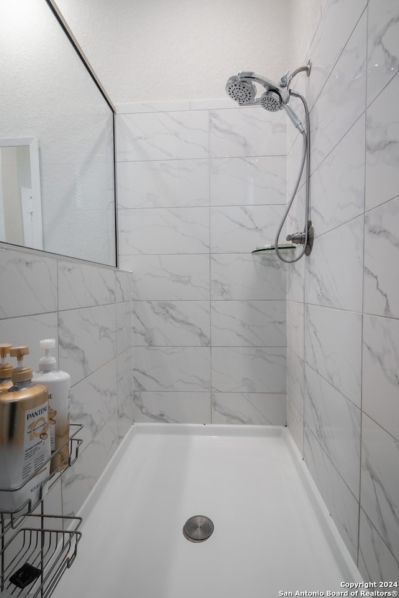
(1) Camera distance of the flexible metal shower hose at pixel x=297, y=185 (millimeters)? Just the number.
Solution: 1343
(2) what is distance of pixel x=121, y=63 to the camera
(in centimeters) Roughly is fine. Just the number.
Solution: 177
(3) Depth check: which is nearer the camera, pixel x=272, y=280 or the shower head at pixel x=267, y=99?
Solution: shower head at pixel x=267, y=99
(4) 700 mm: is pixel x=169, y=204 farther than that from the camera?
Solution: yep
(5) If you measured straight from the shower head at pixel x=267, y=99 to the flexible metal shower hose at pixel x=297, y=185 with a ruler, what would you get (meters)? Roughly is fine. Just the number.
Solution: 0.34
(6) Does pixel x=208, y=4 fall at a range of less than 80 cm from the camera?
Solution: nope
